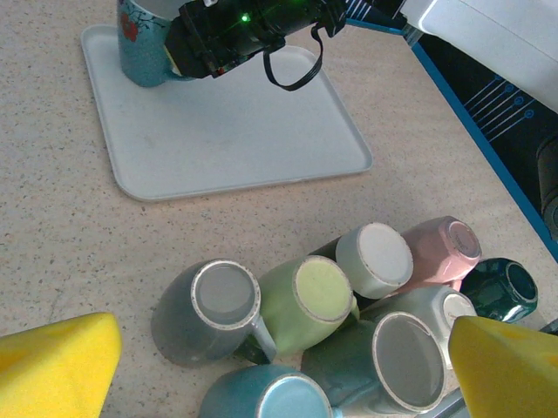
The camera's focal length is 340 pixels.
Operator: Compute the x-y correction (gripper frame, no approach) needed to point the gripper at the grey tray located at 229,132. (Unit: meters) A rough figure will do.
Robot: left by 0.07 m / down by 0.04 m
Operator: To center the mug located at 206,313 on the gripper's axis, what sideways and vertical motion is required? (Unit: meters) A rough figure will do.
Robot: left by 0.05 m / down by 0.10 m
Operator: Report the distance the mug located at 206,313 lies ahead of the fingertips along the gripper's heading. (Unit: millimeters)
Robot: 106 mm
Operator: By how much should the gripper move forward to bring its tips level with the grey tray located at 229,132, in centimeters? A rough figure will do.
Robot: 38 cm
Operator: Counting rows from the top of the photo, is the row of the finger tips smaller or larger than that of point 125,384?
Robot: smaller
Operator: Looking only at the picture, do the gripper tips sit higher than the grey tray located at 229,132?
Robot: no
